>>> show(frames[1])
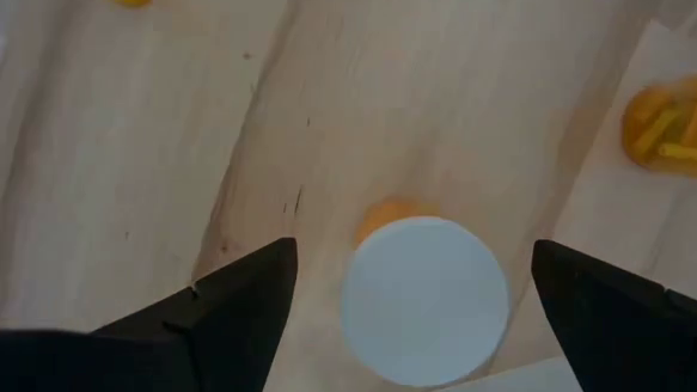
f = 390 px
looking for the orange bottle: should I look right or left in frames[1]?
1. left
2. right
2
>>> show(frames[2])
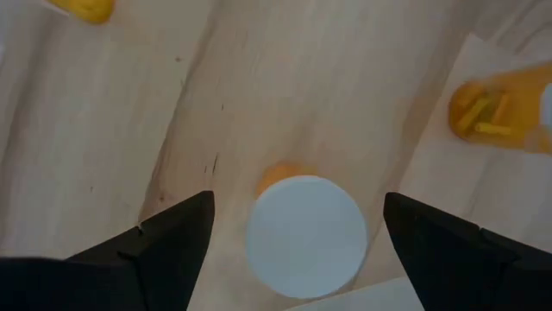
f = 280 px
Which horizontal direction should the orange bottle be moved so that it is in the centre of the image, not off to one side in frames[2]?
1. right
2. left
2
